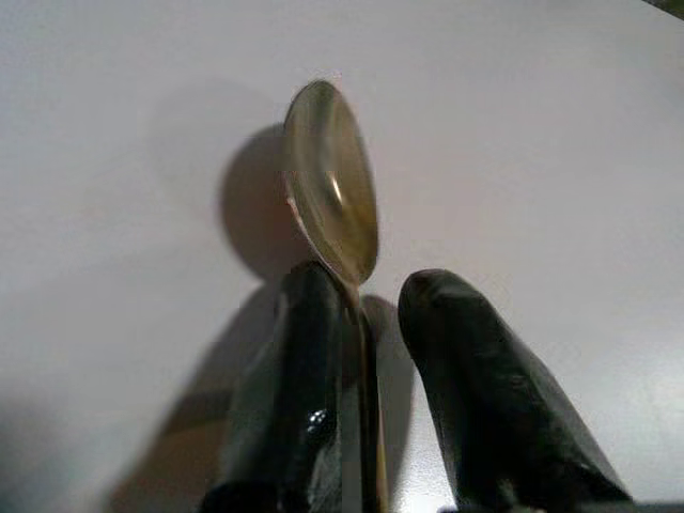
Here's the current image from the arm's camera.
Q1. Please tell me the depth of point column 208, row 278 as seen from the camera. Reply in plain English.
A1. Around 4.0 in.

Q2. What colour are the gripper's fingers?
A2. The gripper's fingers are black.

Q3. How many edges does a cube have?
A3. Twelve edges

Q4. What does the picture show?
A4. It shows a spoon between two dark gripper fingers over a pale surface.

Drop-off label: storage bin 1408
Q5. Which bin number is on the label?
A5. Bin 1408

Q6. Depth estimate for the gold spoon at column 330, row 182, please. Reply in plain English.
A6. It's about 4.2 in away.

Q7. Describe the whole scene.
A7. A shiny metal spoon is seen close up, with its bowl pointing away from the camera and its handle running between two dark gripper fingers. Behind it is a plain, pale surface with soft shadows to the left of the spoon and fingers. A small dark patch shows in the top right corner.

